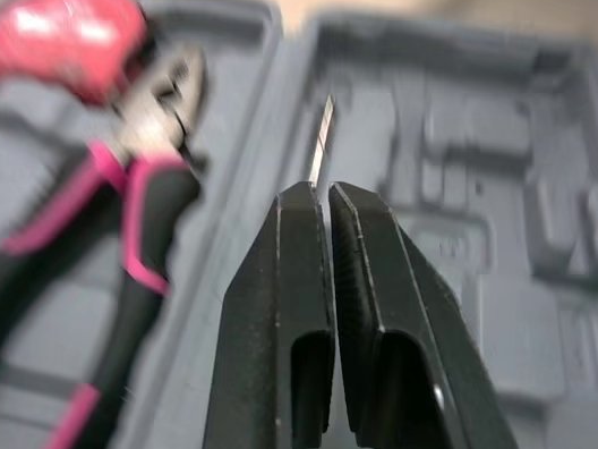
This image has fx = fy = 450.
measured distance the thin metal shaft near column 325, row 136 to point column 198, row 146: 4 cm
point column 362, row 206 / point column 16, row 281 distance: 10 cm
nearest pick (the thin metal shaft near column 325, row 136, point column 359, row 434): point column 359, row 434
depth to point column 16, row 281: 12 cm
